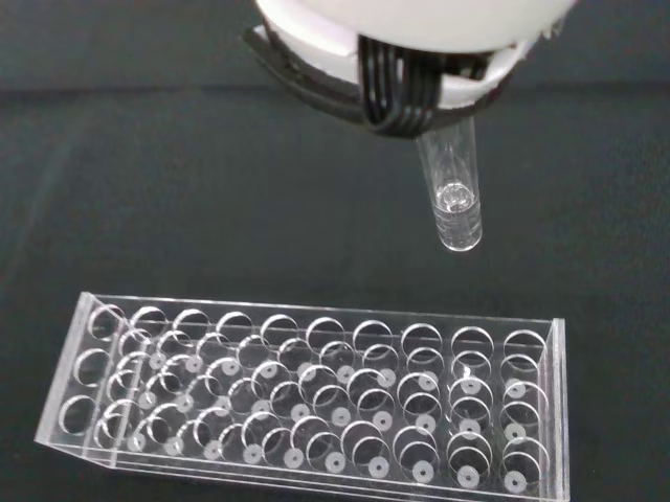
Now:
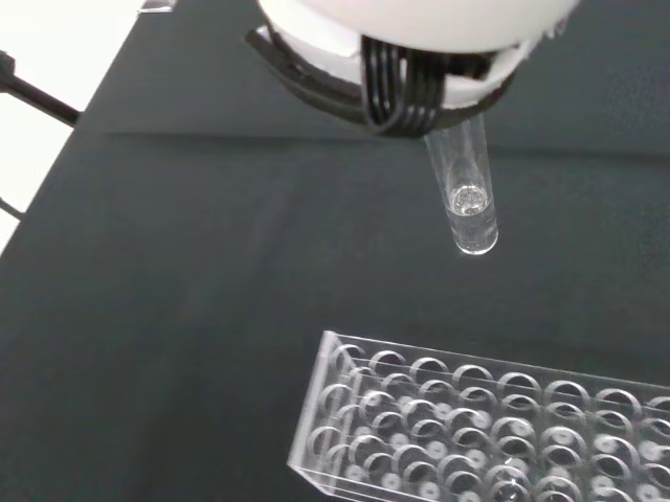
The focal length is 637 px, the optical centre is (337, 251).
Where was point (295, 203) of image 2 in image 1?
[80, 161]
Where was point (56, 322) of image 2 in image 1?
out of view
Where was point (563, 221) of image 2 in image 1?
[353, 161]
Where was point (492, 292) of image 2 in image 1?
[283, 239]
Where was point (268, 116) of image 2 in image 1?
[52, 69]
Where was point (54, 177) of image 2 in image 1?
out of view
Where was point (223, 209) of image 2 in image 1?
[0, 174]
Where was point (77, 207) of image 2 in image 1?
out of view
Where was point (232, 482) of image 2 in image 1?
[6, 468]
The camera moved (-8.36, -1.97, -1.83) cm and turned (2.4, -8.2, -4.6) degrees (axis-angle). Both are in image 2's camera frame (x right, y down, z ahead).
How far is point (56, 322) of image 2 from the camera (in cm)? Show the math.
In image 1: out of view, so can't triangulate
Depth ≈ 53.4 cm
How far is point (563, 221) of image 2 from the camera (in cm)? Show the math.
In image 1: (353, 161)
Lens distortion: small
Corrected for the turn = (353, 161) rotated by (-2.4, 8.2, 4.6) degrees = (451, 192)
Disparity in x = 451 − 563 = -112 px
Pixels from centre = 451 − 337 = 114 px
Depth = (focal length × move right − pixels from centre × move ahead) ÷ disparity = (637 × (-8.36) − 114 × (-1.83)) ÷ (-112) = (-5325.32 − (-208.62)) ÷ (-112) = -5116.7 ÷ (-112) = 45.7 cm
